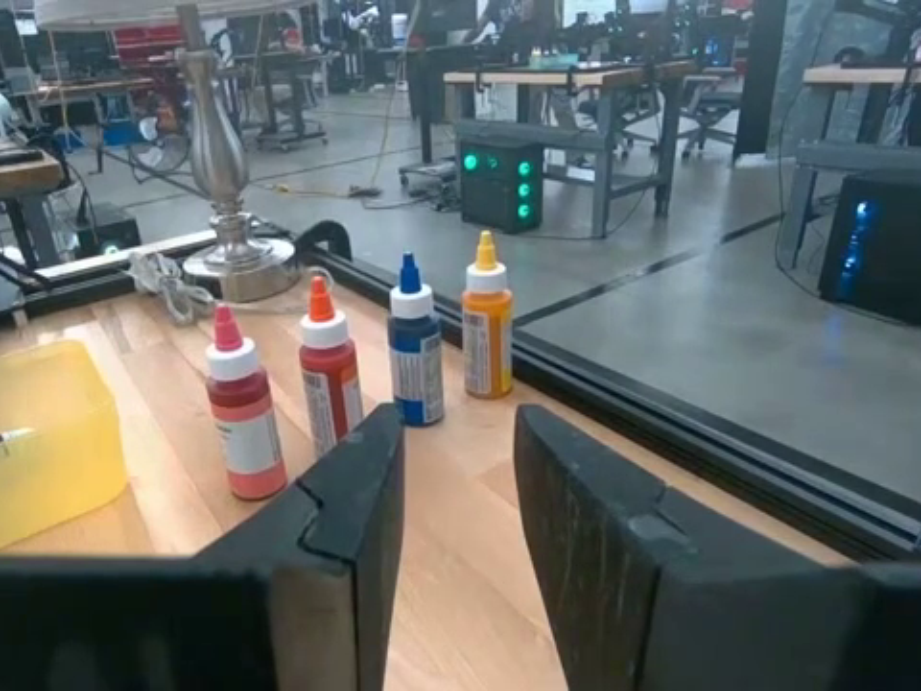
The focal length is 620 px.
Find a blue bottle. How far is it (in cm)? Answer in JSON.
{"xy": [415, 333], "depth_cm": 40.0}
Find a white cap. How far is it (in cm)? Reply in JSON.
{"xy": [231, 363], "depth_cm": 33.5}
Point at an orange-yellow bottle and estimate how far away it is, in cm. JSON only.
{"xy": [486, 296], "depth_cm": 42.7}
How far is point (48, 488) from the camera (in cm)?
34.9
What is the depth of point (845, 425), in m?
2.02
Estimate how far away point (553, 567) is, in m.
0.08
